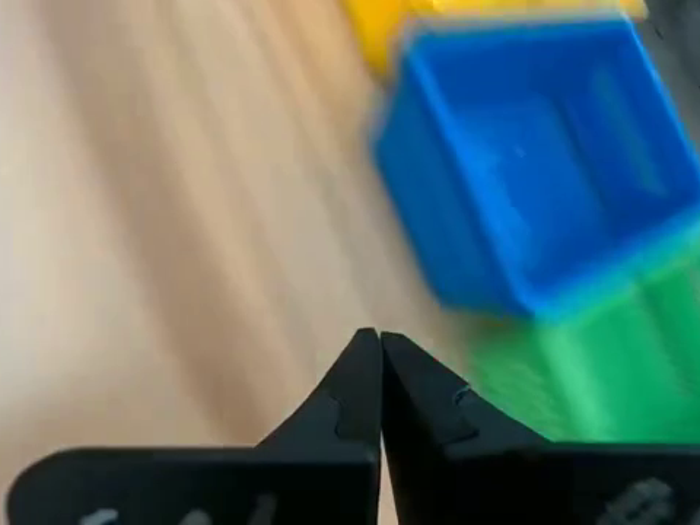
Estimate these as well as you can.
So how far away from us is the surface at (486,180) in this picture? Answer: It's roughly 25 centimetres from the lens.
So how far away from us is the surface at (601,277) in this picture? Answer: It's roughly 19 centimetres from the lens.
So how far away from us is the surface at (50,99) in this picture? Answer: It's roughly 17 centimetres from the lens.
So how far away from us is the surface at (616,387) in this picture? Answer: It's roughly 25 centimetres from the lens.
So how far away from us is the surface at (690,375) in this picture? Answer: It's roughly 26 centimetres from the lens.
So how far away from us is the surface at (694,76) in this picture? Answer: It's roughly 167 centimetres from the lens.
